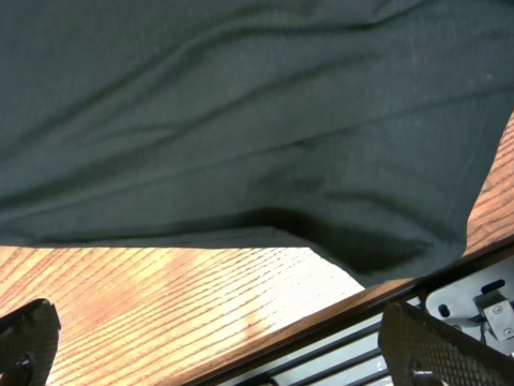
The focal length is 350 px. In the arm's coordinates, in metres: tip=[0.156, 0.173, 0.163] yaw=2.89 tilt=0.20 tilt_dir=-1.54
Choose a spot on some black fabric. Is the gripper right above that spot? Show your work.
Black fabric: at (208, 123)
Where the gripper would land: (232, 185)
Offset right in the image: about -0.019 m
Offset up in the image: about 0.046 m
Image right, in the arm's axes = (cos(yaw), sin(yaw)) = (cos(2.89), sin(2.89)) = (-0.969, 0.249)
Image up, in the arm's axes = (-sin(yaw), cos(yaw)) = (-0.249, -0.969)
Move = offset right * image right + offset up * image up = -0.019 * (-0.969, 0.249) + 0.046 * (-0.249, -0.969) = (0.007, -0.049) m
Goal = tip + move = (0.156, 0.173) + (0.007, -0.049) = (0.163, 0.124) m
Distance to move = sqrt(0.007^2 + (-0.049)^2) = 0.049 m
Lined up (within 0.02 m)? 0.049 >= 0.02, so no
